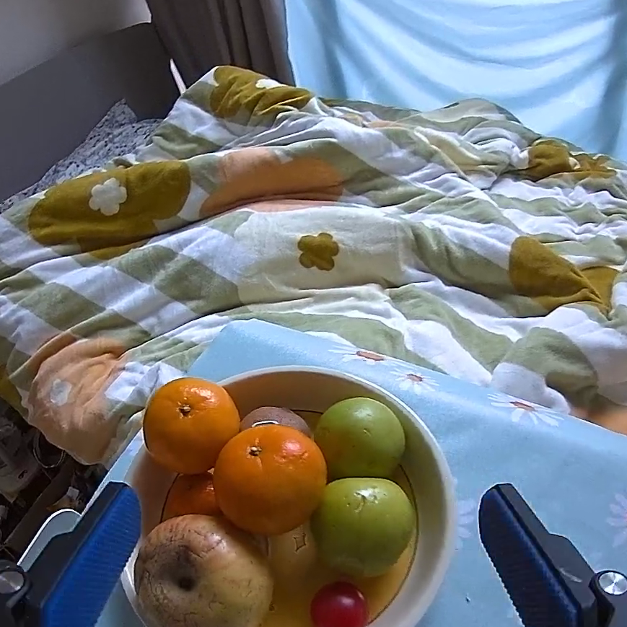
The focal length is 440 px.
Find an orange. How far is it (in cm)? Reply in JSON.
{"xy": [270, 470], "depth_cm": 20.5}
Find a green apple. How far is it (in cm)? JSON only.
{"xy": [363, 522], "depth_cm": 20.8}
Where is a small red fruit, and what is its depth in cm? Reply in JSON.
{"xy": [339, 610], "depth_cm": 20.0}
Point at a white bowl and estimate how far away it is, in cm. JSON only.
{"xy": [299, 388], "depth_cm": 29.9}
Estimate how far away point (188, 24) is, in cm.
108.5
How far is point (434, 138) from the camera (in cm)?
83.6
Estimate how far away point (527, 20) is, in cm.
85.2
